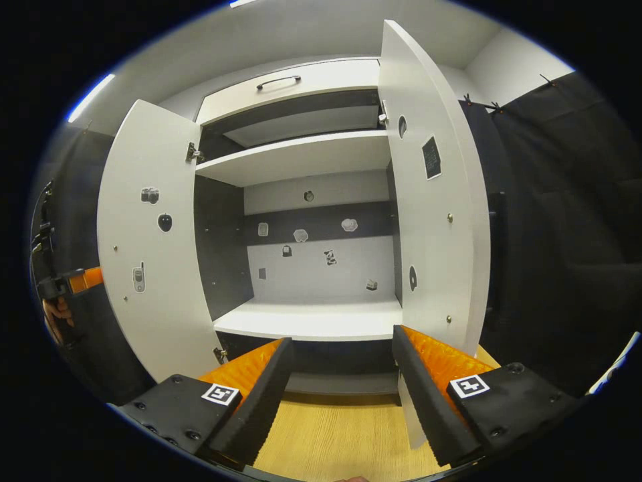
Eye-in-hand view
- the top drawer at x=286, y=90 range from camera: 39.1 cm
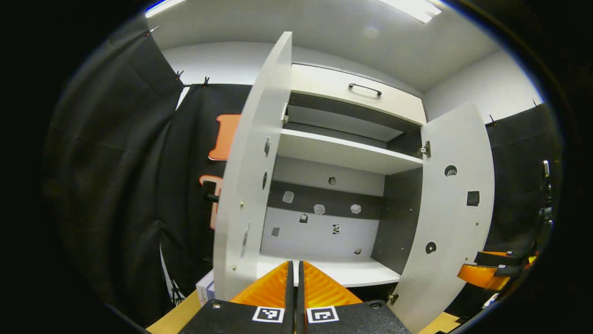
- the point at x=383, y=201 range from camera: 58.8 cm
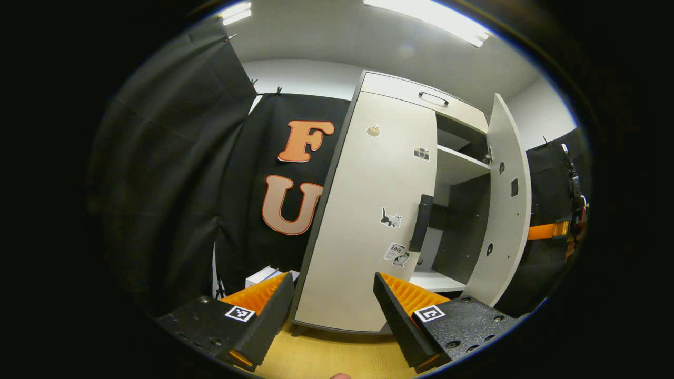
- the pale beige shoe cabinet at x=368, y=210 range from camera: 38.1 cm
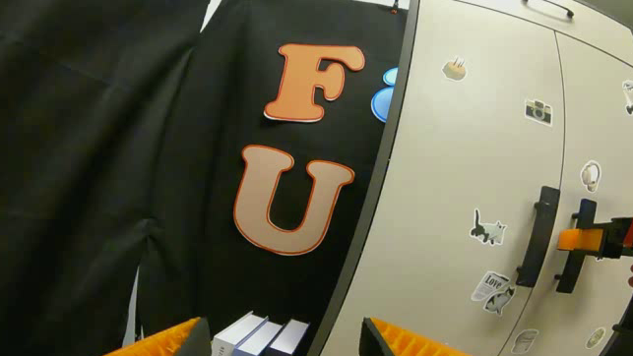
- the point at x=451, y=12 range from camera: 42.7 cm
